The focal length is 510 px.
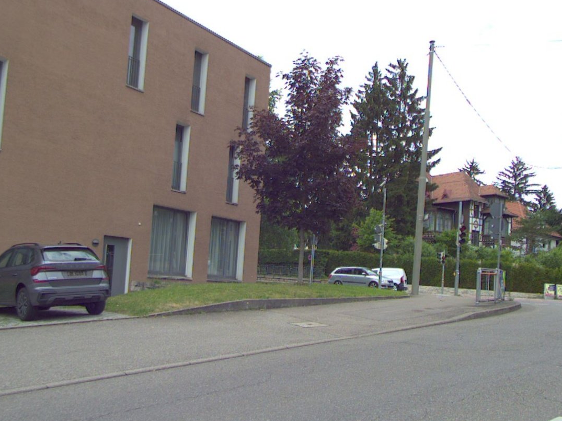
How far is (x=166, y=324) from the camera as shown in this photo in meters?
9.49

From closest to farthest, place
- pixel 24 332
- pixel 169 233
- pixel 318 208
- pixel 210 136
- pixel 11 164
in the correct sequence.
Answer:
pixel 24 332 < pixel 11 164 < pixel 318 208 < pixel 169 233 < pixel 210 136

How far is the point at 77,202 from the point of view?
16.4m

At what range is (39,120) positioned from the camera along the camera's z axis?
15.5 metres

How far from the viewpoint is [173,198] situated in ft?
64.6

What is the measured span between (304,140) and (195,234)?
6.38 metres

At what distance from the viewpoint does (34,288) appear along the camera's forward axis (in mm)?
9528

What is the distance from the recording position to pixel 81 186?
651 inches

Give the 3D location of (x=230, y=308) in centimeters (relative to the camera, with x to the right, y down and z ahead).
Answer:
(-118, 219, 1174)

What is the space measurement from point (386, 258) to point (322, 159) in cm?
2775

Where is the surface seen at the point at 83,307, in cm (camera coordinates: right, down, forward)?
(-457, 214, 1145)

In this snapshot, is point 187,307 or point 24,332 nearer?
point 24,332

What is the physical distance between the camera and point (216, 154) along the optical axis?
21825 mm

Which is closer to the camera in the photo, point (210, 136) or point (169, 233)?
point (169, 233)

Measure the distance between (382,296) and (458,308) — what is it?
2520 millimetres

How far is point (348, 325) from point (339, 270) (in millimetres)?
22967

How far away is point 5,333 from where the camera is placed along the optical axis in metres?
7.92

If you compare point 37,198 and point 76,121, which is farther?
point 76,121

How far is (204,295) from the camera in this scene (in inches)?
478

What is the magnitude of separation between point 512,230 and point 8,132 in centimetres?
7409

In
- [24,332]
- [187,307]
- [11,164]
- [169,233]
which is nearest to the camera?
[24,332]

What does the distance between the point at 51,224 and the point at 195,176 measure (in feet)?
21.6

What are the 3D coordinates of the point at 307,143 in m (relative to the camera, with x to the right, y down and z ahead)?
(0.81, -2.05, 16.87)
